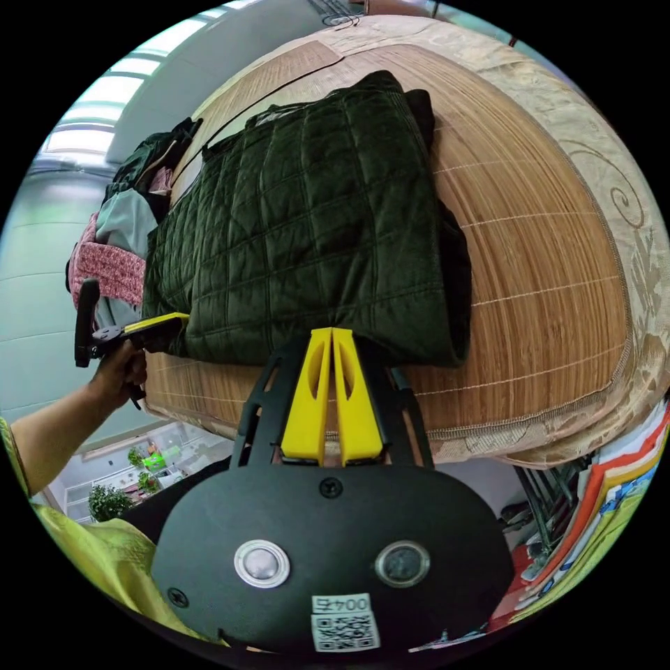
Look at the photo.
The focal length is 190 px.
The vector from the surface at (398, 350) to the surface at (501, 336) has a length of 83 mm.
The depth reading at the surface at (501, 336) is 111 mm.
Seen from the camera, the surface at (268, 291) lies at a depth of 158 mm.
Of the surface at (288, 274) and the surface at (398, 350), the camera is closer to the surface at (398, 350).
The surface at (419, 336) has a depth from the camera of 106 mm.
